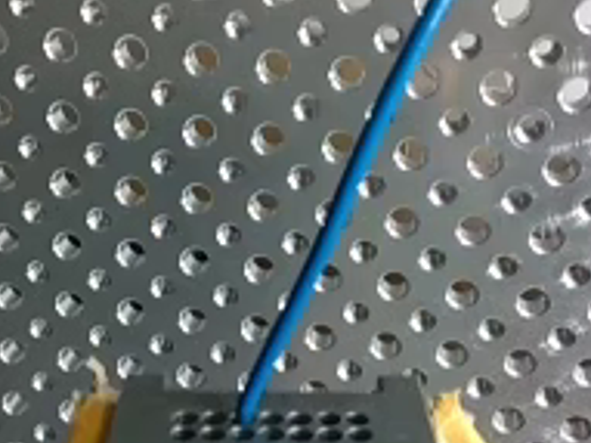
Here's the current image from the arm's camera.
Depth check: which is nearer the camera, point column 484, row 48 or point column 307, row 364?
point column 484, row 48
Any idea how far point column 493, row 435 is from point column 159, row 329? (in metres) Leave out the unit.
0.110
Seen from the camera, which is farther off, point column 159, row 329 or point column 382, row 23?
point column 159, row 329
Check whether the distance from the camera to point column 493, row 435 is below 0.2 metres. Answer yes or no.
No
What depth would a depth sensor at the camera report for point column 193, row 32? (in metres) Leave out the unit.
0.257
What's the z-distance of point column 577, row 345 from the camera? (in metres) Leave out the unit.
0.277
